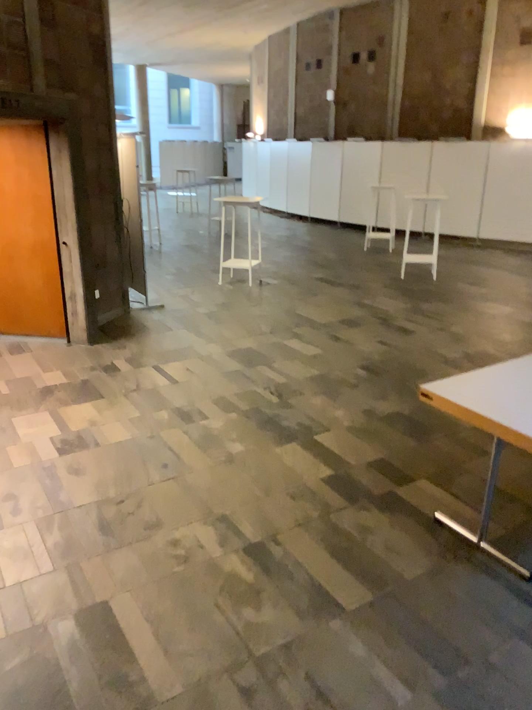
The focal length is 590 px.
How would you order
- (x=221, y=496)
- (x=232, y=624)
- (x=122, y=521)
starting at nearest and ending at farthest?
(x=232, y=624) → (x=122, y=521) → (x=221, y=496)

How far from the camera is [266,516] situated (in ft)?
10.4

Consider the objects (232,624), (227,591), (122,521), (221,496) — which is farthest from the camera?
(221,496)

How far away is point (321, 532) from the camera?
3.02m

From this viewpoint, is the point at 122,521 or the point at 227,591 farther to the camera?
the point at 122,521

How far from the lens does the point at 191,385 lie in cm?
484

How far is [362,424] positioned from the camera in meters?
4.20

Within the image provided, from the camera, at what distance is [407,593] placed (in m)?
2.62

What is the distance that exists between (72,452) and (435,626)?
2.40 m

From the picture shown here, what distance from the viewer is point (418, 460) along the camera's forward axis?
3725mm

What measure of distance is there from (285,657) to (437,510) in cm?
130

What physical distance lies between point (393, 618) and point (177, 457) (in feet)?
5.65

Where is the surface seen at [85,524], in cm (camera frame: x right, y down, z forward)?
(-93, 92, 306)

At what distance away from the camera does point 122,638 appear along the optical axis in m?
2.35

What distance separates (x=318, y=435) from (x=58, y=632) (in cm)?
212

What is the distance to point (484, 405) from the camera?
2.78 metres

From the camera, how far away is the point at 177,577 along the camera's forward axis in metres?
2.70

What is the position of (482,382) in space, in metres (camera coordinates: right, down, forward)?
(1.13, 0.18, 3.05)

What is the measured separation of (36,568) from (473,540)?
2.13 meters

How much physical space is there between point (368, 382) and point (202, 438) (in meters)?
1.62

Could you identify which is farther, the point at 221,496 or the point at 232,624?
the point at 221,496

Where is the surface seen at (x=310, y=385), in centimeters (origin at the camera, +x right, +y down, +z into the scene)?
(38, 32, 486)

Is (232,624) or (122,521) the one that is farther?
(122,521)
